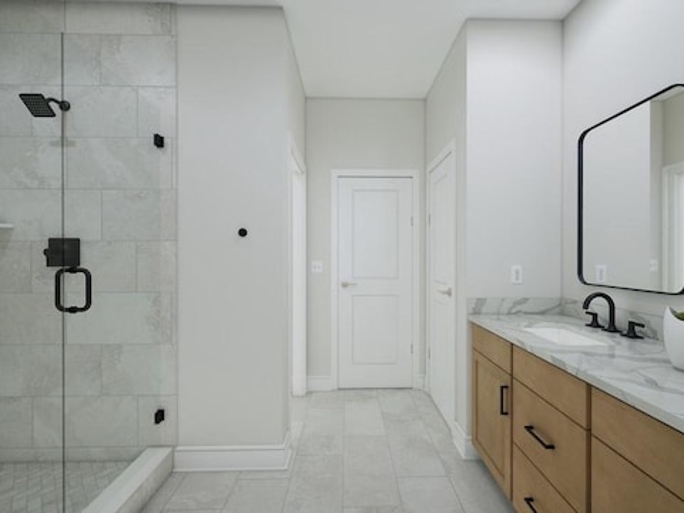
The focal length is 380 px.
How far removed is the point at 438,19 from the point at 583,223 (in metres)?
1.51

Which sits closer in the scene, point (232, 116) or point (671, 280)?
point (671, 280)

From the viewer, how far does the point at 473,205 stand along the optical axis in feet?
7.50

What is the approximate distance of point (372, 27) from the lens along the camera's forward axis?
2470mm

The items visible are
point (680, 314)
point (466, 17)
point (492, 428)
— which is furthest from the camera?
point (466, 17)

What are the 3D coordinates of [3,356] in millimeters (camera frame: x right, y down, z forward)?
(-1385, 412, 1600)

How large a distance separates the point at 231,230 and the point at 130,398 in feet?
3.50

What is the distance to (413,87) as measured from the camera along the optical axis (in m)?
3.29

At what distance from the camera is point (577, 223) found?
2.12m

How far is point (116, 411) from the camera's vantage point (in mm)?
2038

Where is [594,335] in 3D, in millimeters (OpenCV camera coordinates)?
(1169, 365, 1715)

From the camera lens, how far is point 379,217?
140 inches

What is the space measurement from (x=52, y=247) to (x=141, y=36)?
4.30ft

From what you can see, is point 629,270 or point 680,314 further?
point 629,270

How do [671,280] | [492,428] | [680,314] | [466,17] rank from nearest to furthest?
[680,314] → [671,280] → [492,428] → [466,17]

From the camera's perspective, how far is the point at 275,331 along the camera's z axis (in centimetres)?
227

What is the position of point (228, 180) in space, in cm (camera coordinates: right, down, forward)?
(-67, -45, 227)

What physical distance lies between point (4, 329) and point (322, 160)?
8.44ft

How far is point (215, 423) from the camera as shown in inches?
89.0

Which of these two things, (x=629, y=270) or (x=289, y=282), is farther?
(x=289, y=282)

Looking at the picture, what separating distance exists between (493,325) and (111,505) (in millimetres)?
1989

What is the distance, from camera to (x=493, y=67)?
229 centimetres

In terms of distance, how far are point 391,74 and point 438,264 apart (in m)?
1.59
